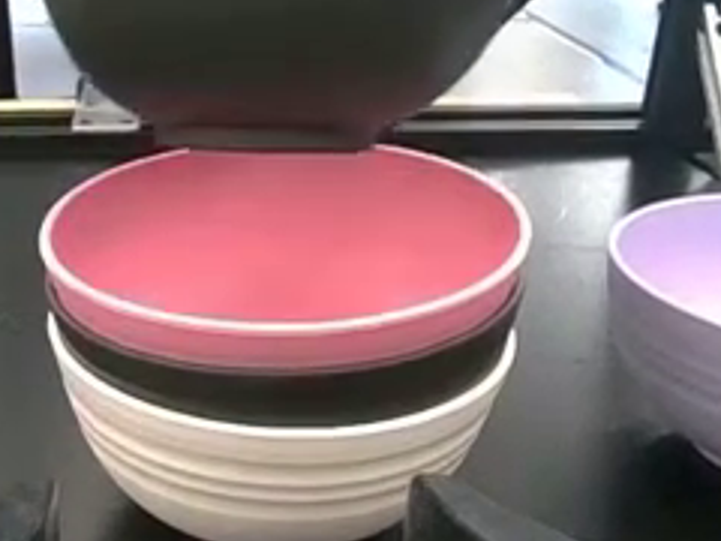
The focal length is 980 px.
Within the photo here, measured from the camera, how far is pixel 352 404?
26.3cm

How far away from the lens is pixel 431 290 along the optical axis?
359 millimetres

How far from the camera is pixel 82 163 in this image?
0.69 meters

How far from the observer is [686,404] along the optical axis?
0.37 metres

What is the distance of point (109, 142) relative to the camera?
72.0cm

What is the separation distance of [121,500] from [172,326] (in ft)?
0.41

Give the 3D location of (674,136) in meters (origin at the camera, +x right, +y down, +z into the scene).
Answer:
(0.223, -0.096, 0.792)

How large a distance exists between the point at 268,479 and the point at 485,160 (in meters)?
0.51

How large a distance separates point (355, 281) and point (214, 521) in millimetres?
123

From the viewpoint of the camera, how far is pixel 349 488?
27.7 centimetres

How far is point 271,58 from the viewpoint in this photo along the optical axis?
24.2 cm

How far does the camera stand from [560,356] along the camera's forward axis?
0.48 meters

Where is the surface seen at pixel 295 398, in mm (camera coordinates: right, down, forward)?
(-18, 34, 257)

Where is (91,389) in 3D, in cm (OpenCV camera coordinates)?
(-7.7, 3.4, 26.9)

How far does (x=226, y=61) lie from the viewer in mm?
243

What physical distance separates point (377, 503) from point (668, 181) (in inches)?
19.56

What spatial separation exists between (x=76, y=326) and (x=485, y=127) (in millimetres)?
558
